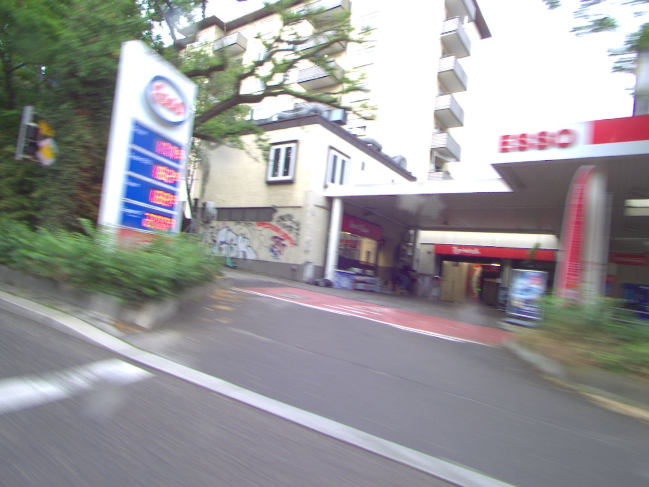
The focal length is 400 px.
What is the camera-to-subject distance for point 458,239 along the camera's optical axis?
2678cm

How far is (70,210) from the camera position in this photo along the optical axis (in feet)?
27.0

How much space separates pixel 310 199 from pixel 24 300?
1303 centimetres

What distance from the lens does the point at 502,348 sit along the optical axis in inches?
311

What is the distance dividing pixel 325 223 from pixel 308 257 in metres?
1.94

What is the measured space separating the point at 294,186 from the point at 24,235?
1259 cm

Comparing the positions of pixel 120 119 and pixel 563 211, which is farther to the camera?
pixel 563 211

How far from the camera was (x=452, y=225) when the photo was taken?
23901mm

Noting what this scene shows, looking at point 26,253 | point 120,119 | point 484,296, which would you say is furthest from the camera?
point 484,296

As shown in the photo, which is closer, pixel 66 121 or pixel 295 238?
pixel 66 121

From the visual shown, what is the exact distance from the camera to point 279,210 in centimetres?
1956

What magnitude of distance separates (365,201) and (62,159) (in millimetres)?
14318

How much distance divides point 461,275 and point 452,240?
21.1 ft

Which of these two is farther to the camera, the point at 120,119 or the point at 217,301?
the point at 217,301

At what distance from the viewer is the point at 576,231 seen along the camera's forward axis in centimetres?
1009

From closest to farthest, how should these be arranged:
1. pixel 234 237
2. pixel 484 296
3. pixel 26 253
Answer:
pixel 26 253 < pixel 234 237 < pixel 484 296

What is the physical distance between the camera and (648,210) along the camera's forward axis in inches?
638

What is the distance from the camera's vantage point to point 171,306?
22.7 feet

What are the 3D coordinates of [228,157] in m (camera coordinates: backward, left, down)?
(-22.26, 5.24, -4.54)

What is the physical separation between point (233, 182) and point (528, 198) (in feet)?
47.3

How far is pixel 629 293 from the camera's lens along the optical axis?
1457 cm

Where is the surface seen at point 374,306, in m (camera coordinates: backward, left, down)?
(-12.36, -1.57, 1.89)

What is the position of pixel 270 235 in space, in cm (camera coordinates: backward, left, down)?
(-1963, 259, -37)
